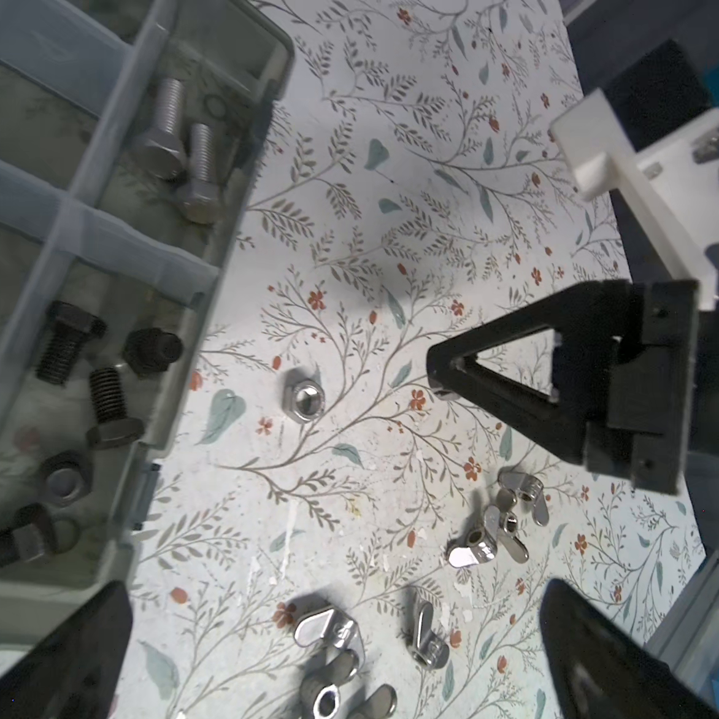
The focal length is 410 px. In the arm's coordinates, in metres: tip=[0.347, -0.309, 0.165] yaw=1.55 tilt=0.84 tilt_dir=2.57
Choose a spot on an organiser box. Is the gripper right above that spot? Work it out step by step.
Organiser box: at (207, 299)
Going straight down, the gripper lands at: (186, 527)
Error right in the image ≈ -0.008 m (measured parallel to the ground, though from here the point appears right of the landing spot)
Error up in the image ≈ 0.102 m
Image right, in the arm's axes = (cos(yaw), sin(yaw)) = (cos(1.55), sin(1.55)) = (0.021, 1.000)
Image up, in the arm's axes = (-sin(yaw), cos(yaw)) = (-1.000, 0.021)
Move = error right × image right + error up × image up = -0.008 × (0.021, 1.000) + 0.102 × (-1.000, 0.021) = (-0.102, -0.006) m
Goal = tip + move = (0.347, -0.309) + (-0.102, -0.006) = (0.245, -0.315) m
Length of the move = √((-0.102)² + (-0.006)²) = 0.102 m
Lined up (within 0.02 m)? 0.102 ≥ 0.02, so no
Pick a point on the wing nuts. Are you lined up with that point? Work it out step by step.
Wing nuts: at (488, 542)
Going straight down, the gripper lands at: (186, 527)
Error right in the image ≈ 0.219 m
Error up in the image ≈ -0.022 m
Image right, in the arm's axes = (cos(yaw), sin(yaw)) = (cos(1.55), sin(1.55)) = (0.021, 1.000)
Image up, in the arm's axes = (-sin(yaw), cos(yaw)) = (-1.000, 0.021)
Move = error right × image right + error up × image up = 0.219 × (0.021, 1.000) + (-0.022) × (-1.000, 0.021) = (0.027, 0.219) m
Goal = tip + move = (0.347, -0.309) + (0.027, 0.219) = (0.374, -0.090) m
Length of the move = √(0.027² + 0.219²) = 0.221 m
Lined up (within 0.02 m)? 0.221 ≥ 0.02, so no
